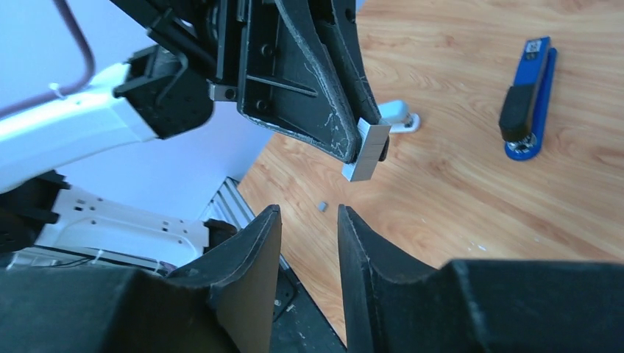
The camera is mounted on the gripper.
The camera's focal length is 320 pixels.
the point at 101,304 camera depth = 3.2 centimeters.
the point at 278,165 rearward offset from the point at 32,216 = 36.3 centimeters.
the point at 173,144 depth value = 71.4 centimeters.
the point at 463,188 camera range = 40.2 centimeters.
depth at the point at 174,249 = 43.5 centimeters.
